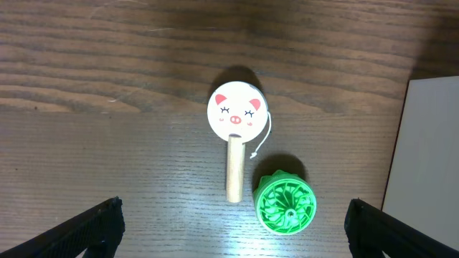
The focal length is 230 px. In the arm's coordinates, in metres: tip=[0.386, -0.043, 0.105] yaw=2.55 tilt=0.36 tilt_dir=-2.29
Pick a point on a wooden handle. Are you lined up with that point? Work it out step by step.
Wooden handle: pixel (237, 146)
Going straight down, the gripper lands at: (224, 153)
Error right in the picture ≈ 0.011 m
Error up in the picture ≈ 0.009 m
Picture right, in the arm's axes = (cos(yaw), sin(yaw)) = (cos(2.55), sin(2.55)) = (-0.830, 0.558)
Picture up, in the arm's axes = (-sin(yaw), cos(yaw)) = (-0.558, -0.830)
Move = error right × picture right + error up × picture up = 0.011 × (-0.830, 0.558) + 0.009 × (-0.558, -0.830) = (-0.014, -0.001) m
New position = tip + move = (0.386, -0.043) + (-0.014, -0.001) = (0.372, -0.044) m
Distance to move = √((-0.014)² + (-0.001)²) = 0.014 m
Lined up (within 0.02 m)? 0.014 < 0.02, so yes
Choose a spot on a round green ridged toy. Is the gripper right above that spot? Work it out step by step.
Round green ridged toy: pixel (284, 197)
Going straight down, the gripper lands at: (224, 153)
Error right in the picture ≈ 0.049 m
Error up in the picture ≈ -0.031 m
Picture right, in the arm's axes = (cos(yaw), sin(yaw)) = (cos(2.55), sin(2.55)) = (-0.830, 0.558)
Picture up, in the arm's axes = (-sin(yaw), cos(yaw)) = (-0.558, -0.830)
Move = error right × picture right + error up × picture up = 0.049 × (-0.830, 0.558) + (-0.031) × (-0.558, -0.830) = (-0.023, 0.053) m
New position = tip + move = (0.386, -0.043) + (-0.023, 0.053) = (0.363, 0.010) m
Distance to move = √((-0.023)² + 0.053²) = 0.058 m
Lined up (within 0.02 m)? 0.058 ≥ 0.02, so no
